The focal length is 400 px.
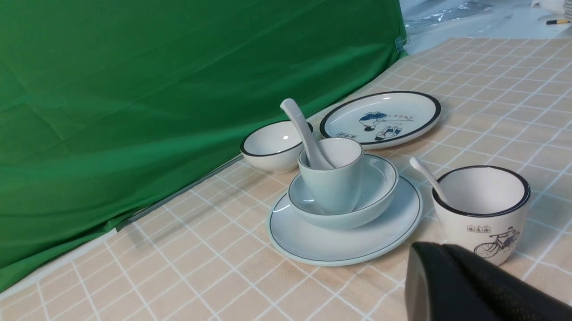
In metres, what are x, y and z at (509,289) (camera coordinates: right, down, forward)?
(0.050, 0.028, 0.091)

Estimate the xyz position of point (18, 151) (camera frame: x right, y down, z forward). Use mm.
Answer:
(-353, -19, 531)

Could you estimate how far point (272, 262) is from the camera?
1.483ft

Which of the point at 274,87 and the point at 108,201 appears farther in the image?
the point at 274,87

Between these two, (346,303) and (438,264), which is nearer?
(438,264)

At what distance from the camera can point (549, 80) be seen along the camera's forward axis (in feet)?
2.156

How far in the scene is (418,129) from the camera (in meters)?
0.581

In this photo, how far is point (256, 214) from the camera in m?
0.540

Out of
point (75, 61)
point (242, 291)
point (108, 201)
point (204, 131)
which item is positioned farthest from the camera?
point (204, 131)

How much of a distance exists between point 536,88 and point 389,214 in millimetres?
379

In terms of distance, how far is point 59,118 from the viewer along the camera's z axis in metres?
0.549

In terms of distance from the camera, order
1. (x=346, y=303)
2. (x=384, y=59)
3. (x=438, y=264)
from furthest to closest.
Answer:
1. (x=384, y=59)
2. (x=346, y=303)
3. (x=438, y=264)

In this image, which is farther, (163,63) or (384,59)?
(384,59)

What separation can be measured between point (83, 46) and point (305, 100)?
0.388 metres

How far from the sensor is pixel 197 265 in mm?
479

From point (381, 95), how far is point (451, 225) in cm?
41.7

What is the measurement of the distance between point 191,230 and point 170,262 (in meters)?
0.060

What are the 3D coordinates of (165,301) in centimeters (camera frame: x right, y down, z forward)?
(-13.3, 14.9, 44.3)

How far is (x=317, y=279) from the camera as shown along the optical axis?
1.354 feet

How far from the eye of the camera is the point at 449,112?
0.647 meters

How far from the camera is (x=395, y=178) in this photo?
1.452ft

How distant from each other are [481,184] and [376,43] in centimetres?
54.9

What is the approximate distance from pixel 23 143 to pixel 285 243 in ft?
1.224
